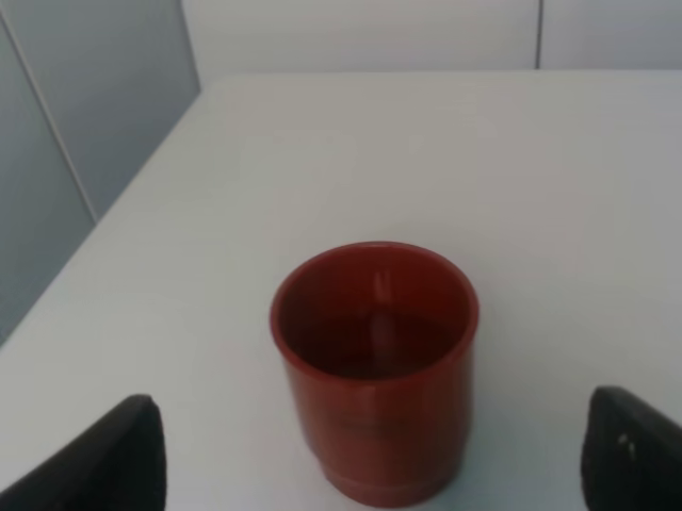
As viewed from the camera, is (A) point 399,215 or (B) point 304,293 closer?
(B) point 304,293

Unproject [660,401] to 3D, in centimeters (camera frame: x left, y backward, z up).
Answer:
(-15.4, -31.5, -7.2)

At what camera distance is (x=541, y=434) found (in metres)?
0.306

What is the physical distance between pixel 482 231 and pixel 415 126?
0.160 meters

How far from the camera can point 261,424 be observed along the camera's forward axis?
0.328m

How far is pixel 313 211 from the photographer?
0.470m

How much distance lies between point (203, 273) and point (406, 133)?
8.76 inches

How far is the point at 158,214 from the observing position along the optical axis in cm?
48.7

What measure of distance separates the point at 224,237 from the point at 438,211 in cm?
15.2

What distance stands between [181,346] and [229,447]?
8.0cm

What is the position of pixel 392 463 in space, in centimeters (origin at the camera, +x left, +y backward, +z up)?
(-2.1, -25.6, -8.3)

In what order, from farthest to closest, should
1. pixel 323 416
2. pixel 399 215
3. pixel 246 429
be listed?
pixel 399 215 > pixel 246 429 > pixel 323 416

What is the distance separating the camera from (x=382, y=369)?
1.062 ft

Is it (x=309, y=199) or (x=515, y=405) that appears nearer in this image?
(x=515, y=405)

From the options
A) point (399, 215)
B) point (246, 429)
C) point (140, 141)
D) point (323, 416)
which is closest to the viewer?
point (323, 416)

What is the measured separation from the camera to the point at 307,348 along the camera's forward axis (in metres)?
0.283

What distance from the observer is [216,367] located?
1.184 ft

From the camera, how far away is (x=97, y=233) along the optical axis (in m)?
0.475

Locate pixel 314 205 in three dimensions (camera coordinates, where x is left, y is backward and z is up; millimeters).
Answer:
(18, -476, 34)

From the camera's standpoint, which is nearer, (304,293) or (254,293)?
(304,293)

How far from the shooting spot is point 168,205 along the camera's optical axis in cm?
49.5

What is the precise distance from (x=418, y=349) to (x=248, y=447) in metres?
0.096

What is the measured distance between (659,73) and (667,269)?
284mm
